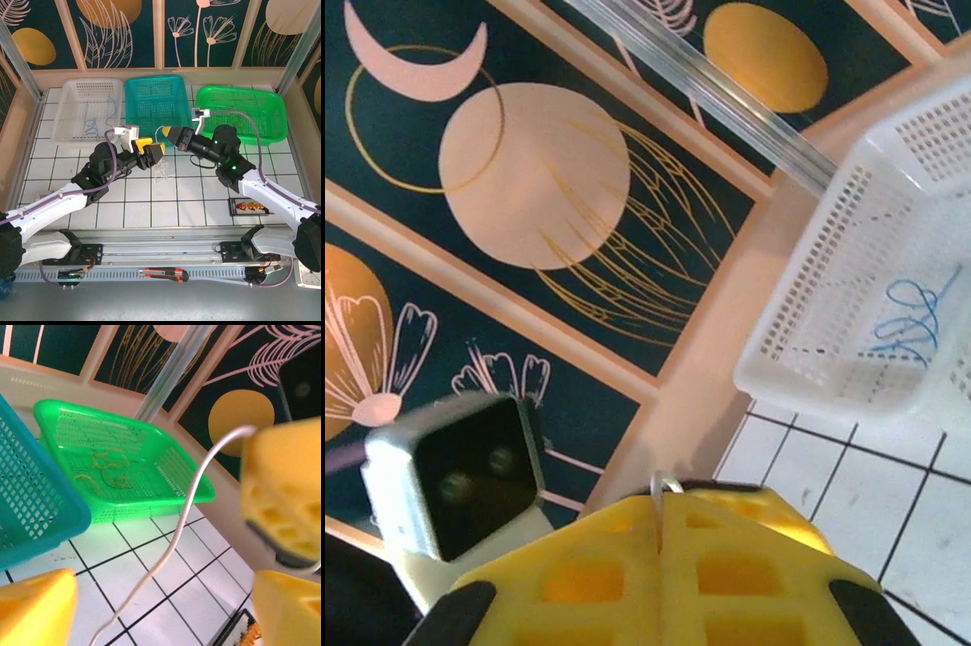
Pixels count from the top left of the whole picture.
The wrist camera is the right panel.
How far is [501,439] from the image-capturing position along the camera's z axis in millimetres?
172

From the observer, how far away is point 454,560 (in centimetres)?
15.8

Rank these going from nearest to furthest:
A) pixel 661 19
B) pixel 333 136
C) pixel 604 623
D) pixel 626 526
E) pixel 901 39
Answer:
pixel 604 623
pixel 626 526
pixel 901 39
pixel 333 136
pixel 661 19

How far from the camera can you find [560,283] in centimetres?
72.3

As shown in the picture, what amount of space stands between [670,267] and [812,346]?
25.8cm

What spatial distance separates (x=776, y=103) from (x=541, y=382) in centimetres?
51.2

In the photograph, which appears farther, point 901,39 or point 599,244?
point 599,244

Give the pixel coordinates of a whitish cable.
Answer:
(664, 482)

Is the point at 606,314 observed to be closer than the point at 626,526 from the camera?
No

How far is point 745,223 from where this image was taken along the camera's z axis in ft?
2.65

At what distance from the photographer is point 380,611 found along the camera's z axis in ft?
0.64

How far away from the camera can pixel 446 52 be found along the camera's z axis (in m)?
0.68

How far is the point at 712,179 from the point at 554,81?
0.850ft

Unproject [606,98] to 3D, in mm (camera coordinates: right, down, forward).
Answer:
(-57, -312, 741)

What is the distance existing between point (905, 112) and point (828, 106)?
16.8cm

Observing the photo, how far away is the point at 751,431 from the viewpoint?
681mm

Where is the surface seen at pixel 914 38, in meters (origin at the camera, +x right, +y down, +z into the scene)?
(0.278, -0.297, 0.554)

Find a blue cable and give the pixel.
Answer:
(909, 323)

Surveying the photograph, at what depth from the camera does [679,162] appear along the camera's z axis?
30.49 inches
